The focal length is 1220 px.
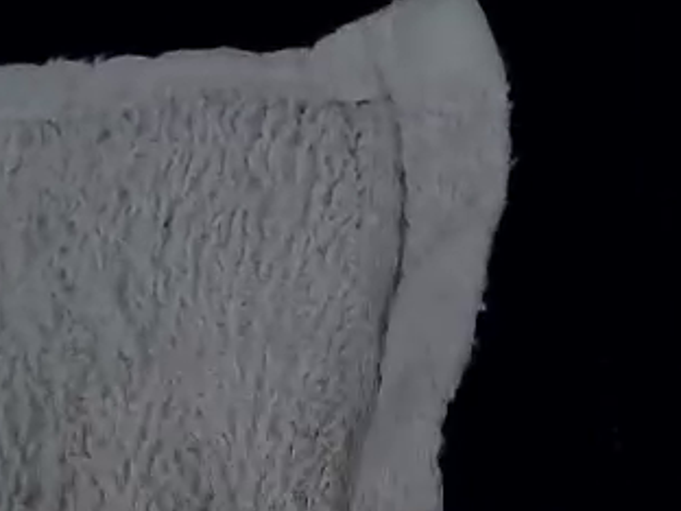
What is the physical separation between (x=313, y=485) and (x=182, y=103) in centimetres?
4.8

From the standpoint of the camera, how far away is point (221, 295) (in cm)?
13.1

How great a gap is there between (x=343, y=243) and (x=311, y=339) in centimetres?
1.1

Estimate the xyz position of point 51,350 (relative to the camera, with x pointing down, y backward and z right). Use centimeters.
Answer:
(1.0, -13.2, -3.2)

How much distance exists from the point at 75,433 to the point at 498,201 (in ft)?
0.171

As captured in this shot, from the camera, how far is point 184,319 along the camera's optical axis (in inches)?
5.15

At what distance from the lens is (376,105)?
0.449 ft

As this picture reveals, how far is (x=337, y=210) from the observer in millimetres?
133

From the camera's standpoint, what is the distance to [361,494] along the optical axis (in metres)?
0.120

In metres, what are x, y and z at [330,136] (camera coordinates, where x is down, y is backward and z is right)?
(-0.013, -0.136, -0.001)

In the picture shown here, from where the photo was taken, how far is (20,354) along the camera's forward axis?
5.21 inches

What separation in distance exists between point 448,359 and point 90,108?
0.177 feet

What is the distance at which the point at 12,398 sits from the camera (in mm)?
131

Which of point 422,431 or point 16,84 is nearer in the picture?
point 422,431

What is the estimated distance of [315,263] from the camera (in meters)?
0.131

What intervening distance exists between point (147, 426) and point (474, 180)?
44mm

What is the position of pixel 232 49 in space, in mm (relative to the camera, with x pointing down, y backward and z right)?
(-25, -143, -13)

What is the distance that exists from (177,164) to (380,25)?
0.029m

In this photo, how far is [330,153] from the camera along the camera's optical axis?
135mm
